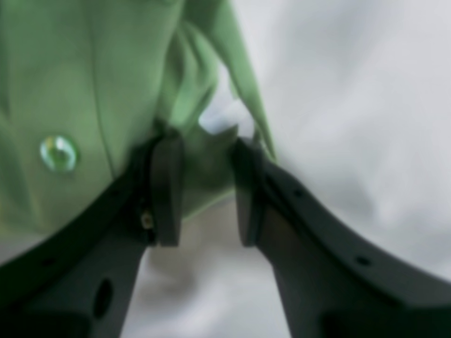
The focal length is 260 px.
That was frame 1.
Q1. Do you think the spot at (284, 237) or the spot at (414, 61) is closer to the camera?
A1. The spot at (284, 237) is nearer the lens.

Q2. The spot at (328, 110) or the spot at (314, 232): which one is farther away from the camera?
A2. I think the spot at (328, 110).

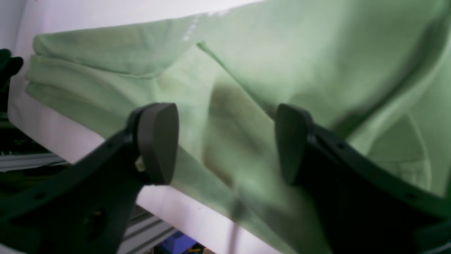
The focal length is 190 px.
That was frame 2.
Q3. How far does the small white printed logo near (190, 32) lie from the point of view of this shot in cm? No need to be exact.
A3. The depth is 21cm.

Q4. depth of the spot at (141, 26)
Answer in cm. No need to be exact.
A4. Somewhere near 24cm.

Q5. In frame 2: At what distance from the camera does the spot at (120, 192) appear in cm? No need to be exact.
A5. Somewhere near 7cm.

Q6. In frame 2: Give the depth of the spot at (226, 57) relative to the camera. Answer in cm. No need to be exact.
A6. Roughly 18cm.

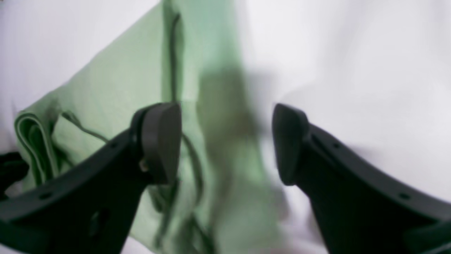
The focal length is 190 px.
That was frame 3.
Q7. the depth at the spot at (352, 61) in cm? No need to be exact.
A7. Approximately 10cm.

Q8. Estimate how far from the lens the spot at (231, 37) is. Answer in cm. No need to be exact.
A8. 13cm from the camera.

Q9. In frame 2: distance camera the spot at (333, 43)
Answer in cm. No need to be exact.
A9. The spot at (333, 43) sits about 14cm away.

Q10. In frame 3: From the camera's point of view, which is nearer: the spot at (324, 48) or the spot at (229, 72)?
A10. The spot at (324, 48), I think.

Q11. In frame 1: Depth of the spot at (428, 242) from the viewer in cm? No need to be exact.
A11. About 11cm.

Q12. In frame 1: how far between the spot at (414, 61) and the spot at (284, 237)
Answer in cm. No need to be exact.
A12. Somewhere around 10cm.

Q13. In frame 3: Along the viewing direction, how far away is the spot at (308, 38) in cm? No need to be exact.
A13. Estimated at 11cm.

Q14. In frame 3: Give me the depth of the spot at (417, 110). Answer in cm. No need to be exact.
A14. Around 9cm.

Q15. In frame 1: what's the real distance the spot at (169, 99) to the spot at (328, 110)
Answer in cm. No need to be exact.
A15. Looks like 7cm.

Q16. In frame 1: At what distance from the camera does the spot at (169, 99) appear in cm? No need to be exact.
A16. About 11cm.

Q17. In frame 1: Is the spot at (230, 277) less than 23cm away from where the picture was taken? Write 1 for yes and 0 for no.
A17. 1

